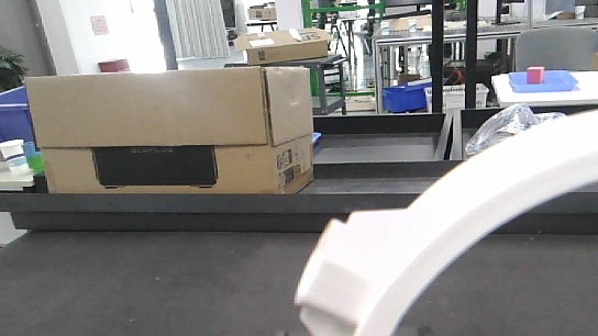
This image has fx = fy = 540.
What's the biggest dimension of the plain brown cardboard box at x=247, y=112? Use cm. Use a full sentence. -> The longest side of the plain brown cardboard box at x=247, y=112 is approximately 51.3 cm.
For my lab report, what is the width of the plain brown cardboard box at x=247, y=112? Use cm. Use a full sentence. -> To fit around the plain brown cardboard box at x=247, y=112, the fingers should spread 22.1 cm.
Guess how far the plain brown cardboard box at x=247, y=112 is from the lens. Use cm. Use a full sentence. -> The estimated depth of the plain brown cardboard box at x=247, y=112 from the camera is 93.0 cm.
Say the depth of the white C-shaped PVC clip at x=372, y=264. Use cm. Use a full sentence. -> In this image, the depth of the white C-shaped PVC clip at x=372, y=264 is roughly 8.6 cm.
